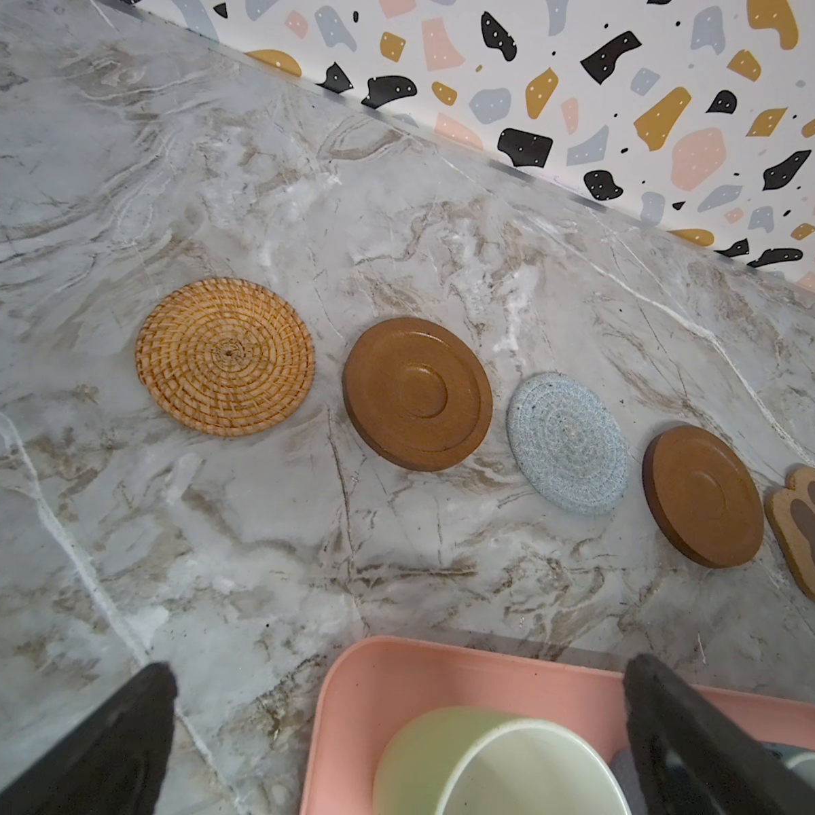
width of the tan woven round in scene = 10.7 cm.
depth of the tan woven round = 29.3 cm.
